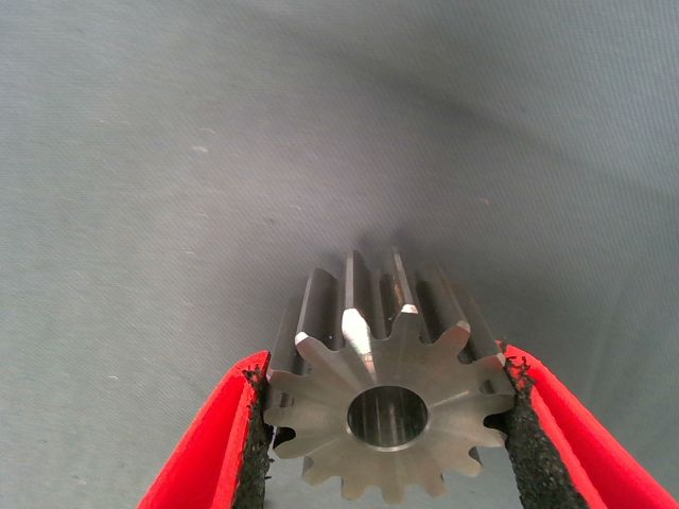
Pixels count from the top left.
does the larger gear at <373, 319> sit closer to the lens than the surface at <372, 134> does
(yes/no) yes
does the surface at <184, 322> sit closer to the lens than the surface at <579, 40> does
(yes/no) no
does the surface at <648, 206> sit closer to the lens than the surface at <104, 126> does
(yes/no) no
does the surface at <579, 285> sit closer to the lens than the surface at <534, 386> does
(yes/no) no
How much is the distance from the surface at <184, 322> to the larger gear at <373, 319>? approx. 7.1 centimeters
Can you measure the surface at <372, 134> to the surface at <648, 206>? approx. 8.5 centimeters
